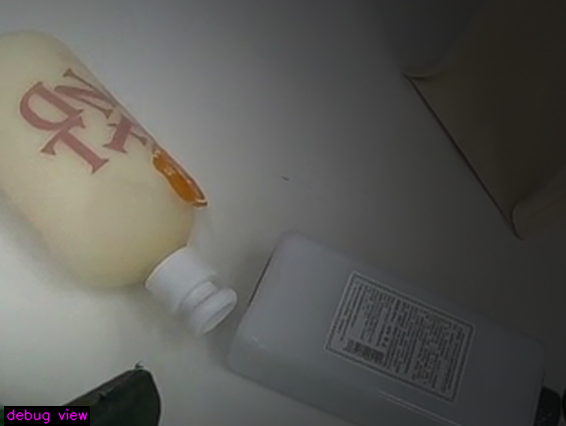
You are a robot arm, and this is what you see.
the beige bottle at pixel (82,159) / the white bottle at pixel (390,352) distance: 0.17 meters
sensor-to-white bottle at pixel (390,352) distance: 0.36 meters
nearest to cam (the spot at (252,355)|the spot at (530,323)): The spot at (252,355)
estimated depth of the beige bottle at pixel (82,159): 0.34 meters
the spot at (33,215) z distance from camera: 0.35 meters
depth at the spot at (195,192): 0.37 meters
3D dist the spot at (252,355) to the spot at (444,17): 0.34 meters
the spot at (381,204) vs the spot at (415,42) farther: The spot at (415,42)
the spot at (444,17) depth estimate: 0.57 meters
